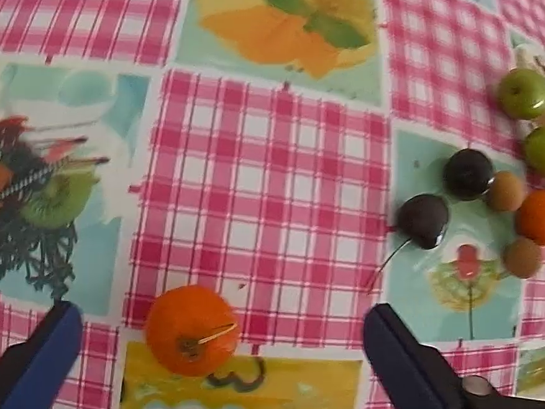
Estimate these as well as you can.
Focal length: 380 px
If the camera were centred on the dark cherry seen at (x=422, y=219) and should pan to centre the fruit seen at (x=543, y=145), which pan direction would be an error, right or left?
left
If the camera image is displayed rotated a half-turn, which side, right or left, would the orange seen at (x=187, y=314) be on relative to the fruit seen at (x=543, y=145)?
right
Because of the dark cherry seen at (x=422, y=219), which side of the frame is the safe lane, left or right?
left
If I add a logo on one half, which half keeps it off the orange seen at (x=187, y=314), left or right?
right
